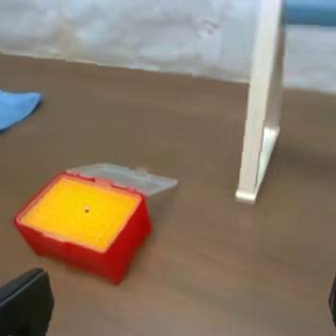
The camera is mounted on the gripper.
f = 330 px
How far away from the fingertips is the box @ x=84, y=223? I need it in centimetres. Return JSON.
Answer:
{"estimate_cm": 27.1}
